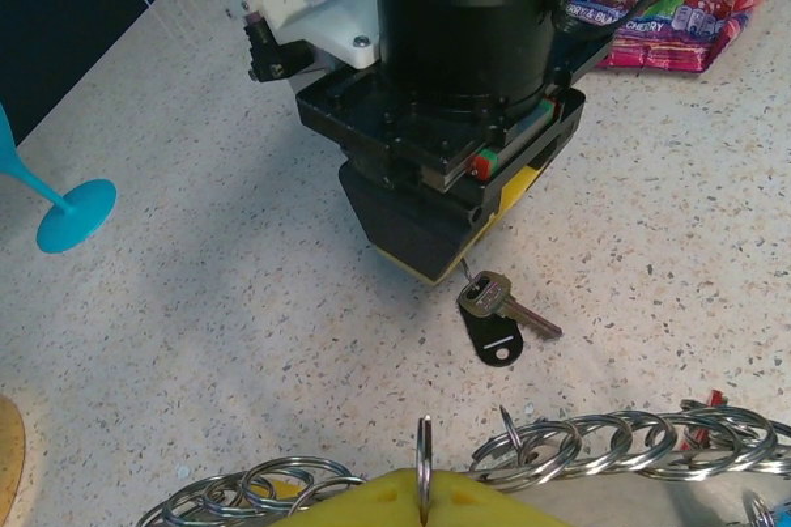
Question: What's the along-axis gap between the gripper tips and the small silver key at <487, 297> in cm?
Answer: 15.6 cm

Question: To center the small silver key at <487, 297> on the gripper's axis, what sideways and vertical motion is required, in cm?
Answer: right 2.9 cm, down 3.2 cm

